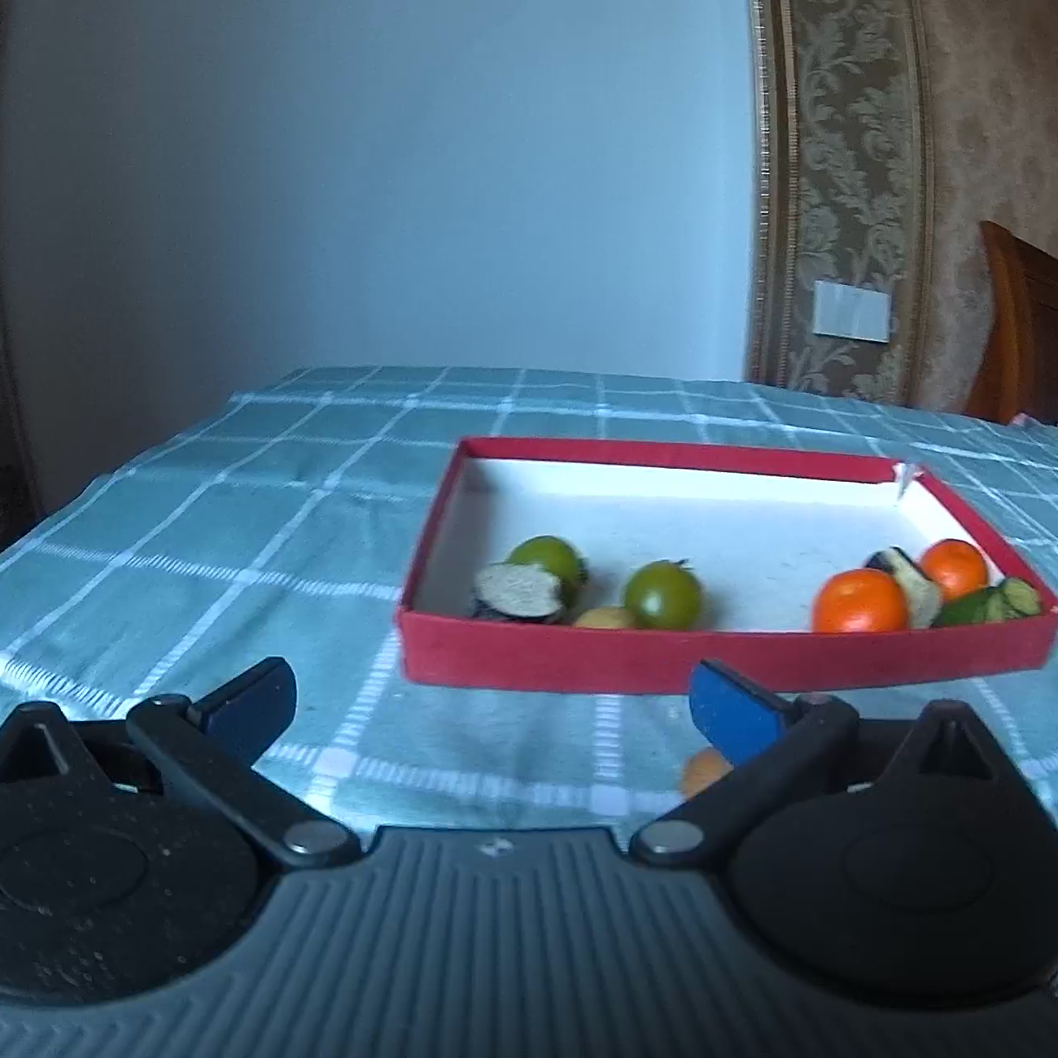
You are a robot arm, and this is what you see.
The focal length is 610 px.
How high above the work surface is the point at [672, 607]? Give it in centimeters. About 2.4 centimetres
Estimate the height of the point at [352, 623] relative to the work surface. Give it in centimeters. About 0.0 centimetres
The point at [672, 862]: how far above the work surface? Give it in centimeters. About 9.6 centimetres
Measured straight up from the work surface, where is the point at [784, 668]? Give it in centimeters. About 1.6 centimetres
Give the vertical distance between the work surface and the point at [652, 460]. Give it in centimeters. About 2.5 centimetres
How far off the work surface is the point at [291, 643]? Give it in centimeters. About 0.0 centimetres
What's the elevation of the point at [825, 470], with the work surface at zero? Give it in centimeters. About 2.4 centimetres
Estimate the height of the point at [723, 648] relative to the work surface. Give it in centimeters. About 2.7 centimetres
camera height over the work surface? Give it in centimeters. About 15.5 centimetres
